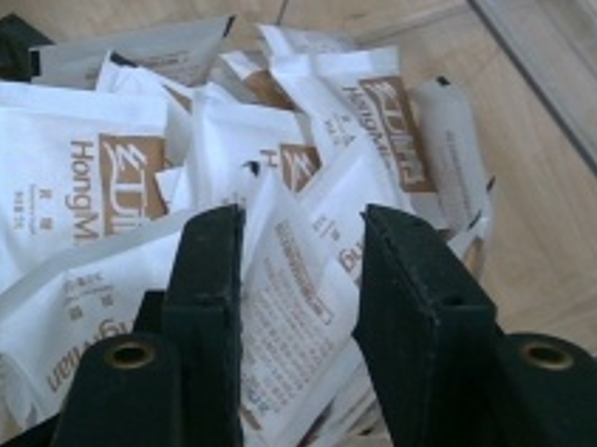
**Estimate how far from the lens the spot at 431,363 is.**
~7.8 centimeters

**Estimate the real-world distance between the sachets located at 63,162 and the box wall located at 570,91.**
~12.6 centimeters

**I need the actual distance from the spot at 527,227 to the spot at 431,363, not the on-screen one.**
~20.9 centimeters

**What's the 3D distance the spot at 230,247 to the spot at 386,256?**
~2.4 centimeters

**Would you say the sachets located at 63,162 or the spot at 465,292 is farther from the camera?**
The sachets located at 63,162

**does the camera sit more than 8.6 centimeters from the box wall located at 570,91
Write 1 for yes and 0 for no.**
1

